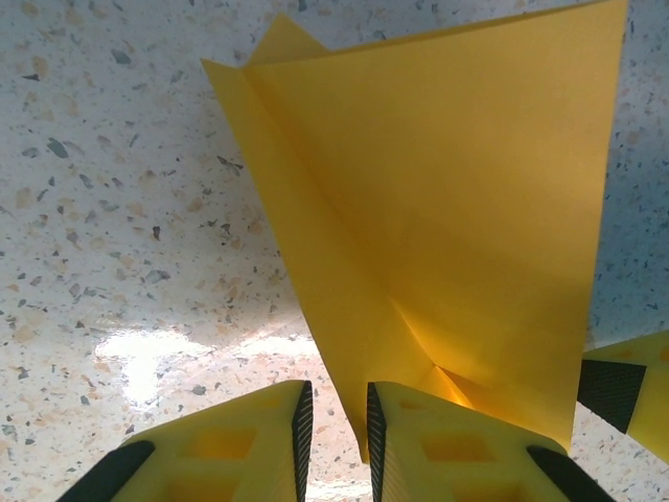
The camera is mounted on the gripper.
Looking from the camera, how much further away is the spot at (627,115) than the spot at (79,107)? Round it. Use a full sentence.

The spot at (627,115) is farther from the camera than the spot at (79,107) by 3 centimeters.

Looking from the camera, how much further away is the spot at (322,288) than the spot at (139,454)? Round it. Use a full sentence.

The spot at (322,288) is farther from the camera than the spot at (139,454) by 4 centimeters.

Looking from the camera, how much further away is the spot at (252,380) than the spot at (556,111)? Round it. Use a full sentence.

The spot at (252,380) is farther from the camera than the spot at (556,111) by 5 centimeters.

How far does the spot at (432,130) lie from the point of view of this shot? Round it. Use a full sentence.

In camera coordinates, the spot at (432,130) has a depth of 8 centimeters.

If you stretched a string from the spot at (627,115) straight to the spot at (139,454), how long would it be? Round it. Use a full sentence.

As the crow flies, the spot at (627,115) to the spot at (139,454) is 15 centimeters.

